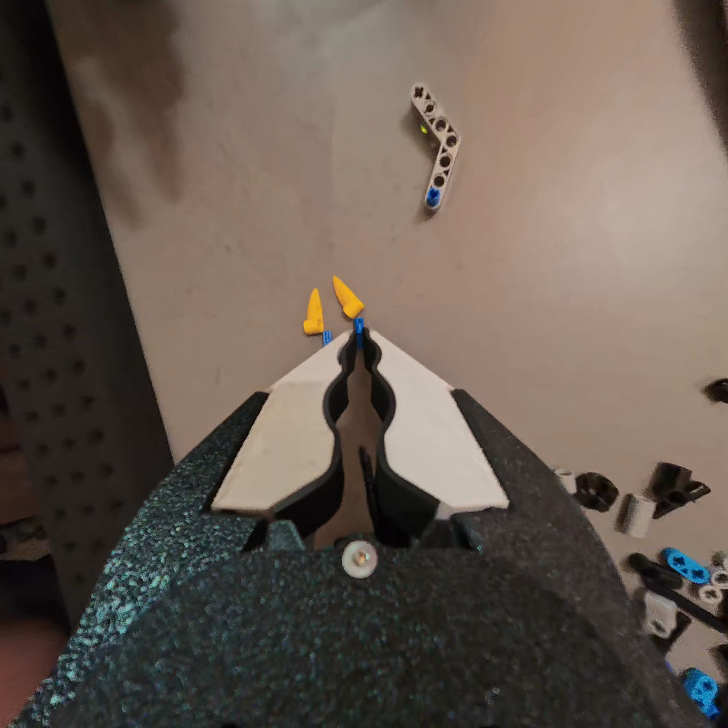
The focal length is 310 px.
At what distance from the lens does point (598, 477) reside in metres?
0.134

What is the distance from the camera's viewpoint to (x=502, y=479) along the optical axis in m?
0.069

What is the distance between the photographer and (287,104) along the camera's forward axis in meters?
0.157

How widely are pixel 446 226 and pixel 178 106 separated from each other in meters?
0.167

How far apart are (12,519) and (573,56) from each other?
41.4 cm

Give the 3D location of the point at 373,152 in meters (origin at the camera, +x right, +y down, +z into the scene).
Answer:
(0.005, -0.103, 0.149)

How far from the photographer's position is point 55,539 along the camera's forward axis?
0.198 metres

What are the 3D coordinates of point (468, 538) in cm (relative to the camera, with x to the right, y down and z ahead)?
(2.0, 3.3, 5.8)

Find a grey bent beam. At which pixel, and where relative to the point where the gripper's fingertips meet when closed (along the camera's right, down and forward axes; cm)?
[452,141], offset (4.0, -8.3, -1.7)

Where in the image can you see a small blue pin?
[358,329]

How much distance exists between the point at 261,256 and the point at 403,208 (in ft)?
0.263

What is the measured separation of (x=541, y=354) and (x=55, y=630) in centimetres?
38.1

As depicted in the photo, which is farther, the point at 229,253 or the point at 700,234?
the point at 229,253

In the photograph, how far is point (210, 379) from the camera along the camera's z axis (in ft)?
0.602

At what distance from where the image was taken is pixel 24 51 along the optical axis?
17.4cm

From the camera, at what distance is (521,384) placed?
0.142 meters

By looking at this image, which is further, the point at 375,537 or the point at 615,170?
the point at 375,537

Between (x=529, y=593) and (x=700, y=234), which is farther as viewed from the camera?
(x=700, y=234)

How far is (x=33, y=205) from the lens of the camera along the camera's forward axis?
0.584ft
